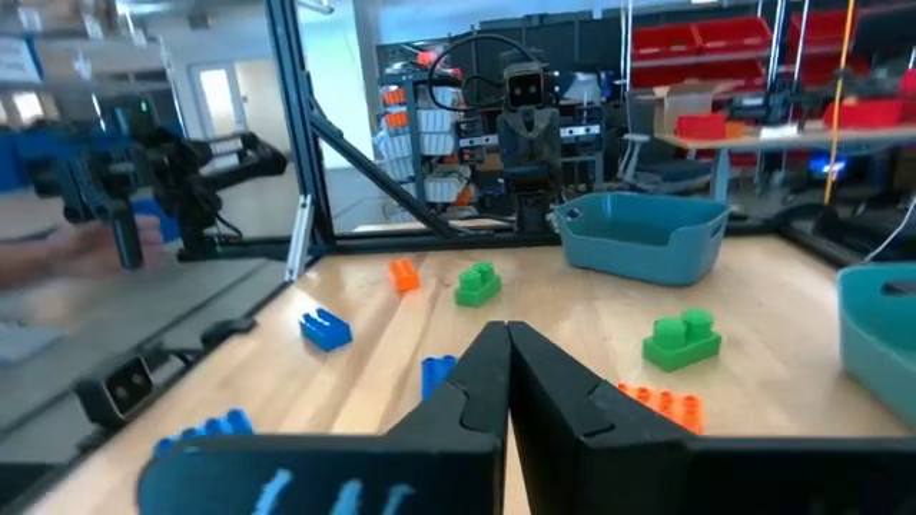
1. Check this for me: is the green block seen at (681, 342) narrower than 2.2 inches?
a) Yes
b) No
a
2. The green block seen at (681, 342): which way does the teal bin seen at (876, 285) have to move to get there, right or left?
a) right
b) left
b
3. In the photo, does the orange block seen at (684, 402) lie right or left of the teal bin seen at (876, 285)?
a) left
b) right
a
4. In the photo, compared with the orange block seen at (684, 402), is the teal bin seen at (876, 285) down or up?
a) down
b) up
b
